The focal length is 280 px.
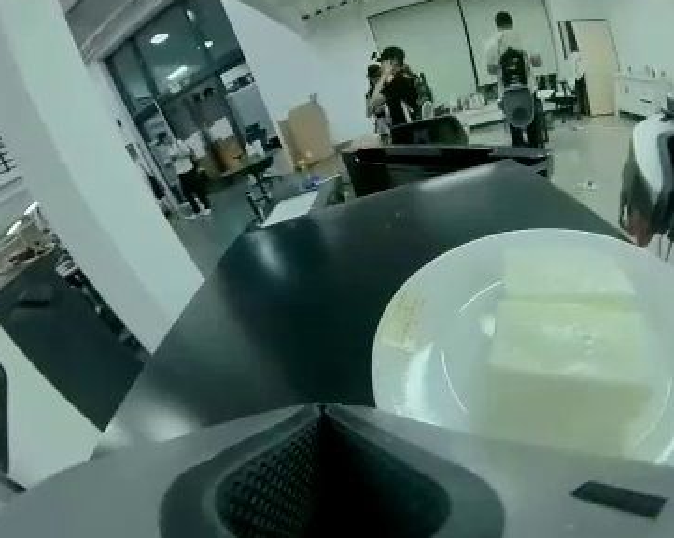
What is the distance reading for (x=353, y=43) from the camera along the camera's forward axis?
176.43 inches

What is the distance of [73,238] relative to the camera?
626 mm

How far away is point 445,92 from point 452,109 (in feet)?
1.208

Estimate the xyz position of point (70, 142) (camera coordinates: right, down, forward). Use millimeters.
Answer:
(-676, -328, 510)

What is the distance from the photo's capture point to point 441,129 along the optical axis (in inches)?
41.14

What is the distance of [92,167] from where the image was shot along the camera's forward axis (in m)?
0.573

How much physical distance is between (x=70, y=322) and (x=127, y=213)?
0.555 metres

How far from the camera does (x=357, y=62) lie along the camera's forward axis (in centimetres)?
467.2

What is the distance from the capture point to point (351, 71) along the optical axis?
15.641ft

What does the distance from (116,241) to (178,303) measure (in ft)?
0.855

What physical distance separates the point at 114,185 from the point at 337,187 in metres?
1.243

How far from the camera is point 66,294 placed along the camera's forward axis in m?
0.798

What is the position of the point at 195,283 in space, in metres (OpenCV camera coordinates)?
(-0.465, 0.046, 0.859)

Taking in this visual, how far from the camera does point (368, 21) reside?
427.7cm

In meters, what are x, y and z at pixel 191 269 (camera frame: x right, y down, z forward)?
(-0.474, 0.003, 0.852)

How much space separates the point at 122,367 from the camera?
3.104 feet
